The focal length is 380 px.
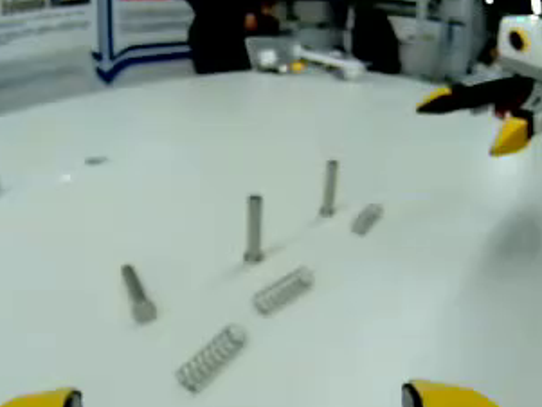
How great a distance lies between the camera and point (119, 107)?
0.84 metres

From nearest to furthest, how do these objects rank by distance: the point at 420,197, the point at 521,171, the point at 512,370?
1. the point at 512,370
2. the point at 420,197
3. the point at 521,171

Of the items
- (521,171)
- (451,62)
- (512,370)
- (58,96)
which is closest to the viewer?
(512,370)

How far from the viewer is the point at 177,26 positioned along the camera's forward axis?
2.39 meters

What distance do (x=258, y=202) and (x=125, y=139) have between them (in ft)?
1.33

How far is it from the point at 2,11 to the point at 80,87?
1.16 meters

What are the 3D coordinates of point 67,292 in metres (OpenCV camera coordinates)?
(-0.157, 0.070, 0.262)

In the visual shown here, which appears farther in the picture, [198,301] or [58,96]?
[58,96]

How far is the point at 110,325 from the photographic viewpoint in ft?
0.78

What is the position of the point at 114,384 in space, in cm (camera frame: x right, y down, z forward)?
(-9.1, 10.8, 19.5)

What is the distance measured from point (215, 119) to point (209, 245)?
17.63 inches

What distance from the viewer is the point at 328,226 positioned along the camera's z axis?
38.3cm

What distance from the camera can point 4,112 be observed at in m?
0.83

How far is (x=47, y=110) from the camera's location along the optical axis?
0.83 meters

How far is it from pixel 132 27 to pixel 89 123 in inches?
70.55

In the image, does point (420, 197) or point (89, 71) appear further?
point (89, 71)

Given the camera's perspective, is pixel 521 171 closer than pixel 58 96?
Yes

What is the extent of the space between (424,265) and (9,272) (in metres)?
0.37

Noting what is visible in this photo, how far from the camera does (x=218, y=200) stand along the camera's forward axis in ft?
1.37

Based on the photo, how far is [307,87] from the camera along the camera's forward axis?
116.4cm

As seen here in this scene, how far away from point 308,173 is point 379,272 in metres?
0.22

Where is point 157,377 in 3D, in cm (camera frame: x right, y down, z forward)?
(-6.6, 10.4, 20.4)

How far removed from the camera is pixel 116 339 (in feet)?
0.74
